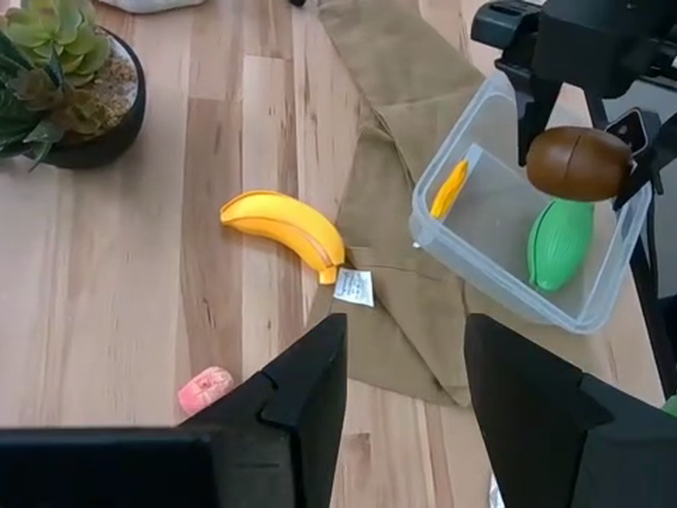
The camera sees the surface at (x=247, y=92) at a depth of 398 millimeters.
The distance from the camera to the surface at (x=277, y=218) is 336 millimeters.
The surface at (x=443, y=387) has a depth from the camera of 339 millimeters.
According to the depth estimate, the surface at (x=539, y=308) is 316 millimeters from the camera.
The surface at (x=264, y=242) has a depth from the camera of 357 millimeters.
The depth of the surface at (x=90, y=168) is 350 millimeters.
